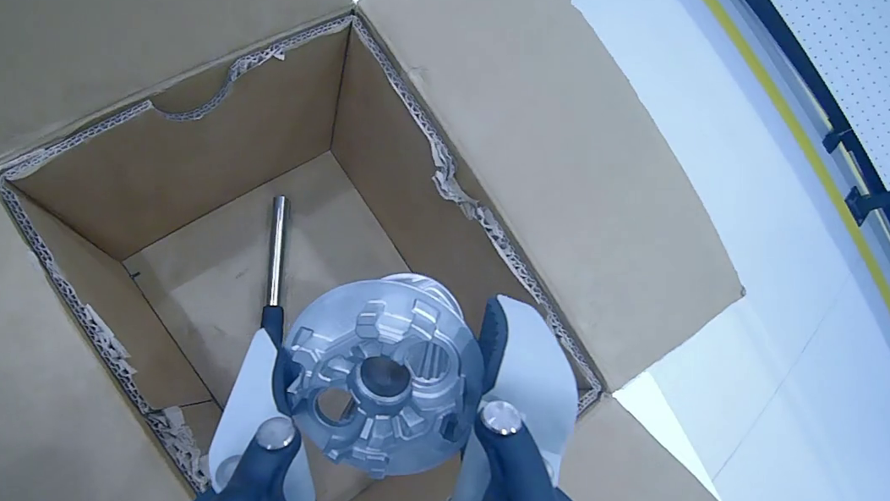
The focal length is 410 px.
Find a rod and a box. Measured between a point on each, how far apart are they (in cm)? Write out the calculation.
Rod: pixel (278, 227), depth ≈ 36.6 cm
Box: pixel (158, 52), depth ≈ 21.5 cm
Gap across the image ≈ 7.2 cm
Depth gap = 36.6 - 21.5 = 15.1 cm
Straight-line distance = sqrt(gap across the image^2 + depth gap^2) = sqrt(7.2^2 + 15.1^2) = 16.7 cm
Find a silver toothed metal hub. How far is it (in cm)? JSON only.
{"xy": [387, 391], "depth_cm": 13.2}
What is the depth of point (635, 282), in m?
0.26
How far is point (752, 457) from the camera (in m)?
1.27
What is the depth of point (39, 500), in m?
0.18
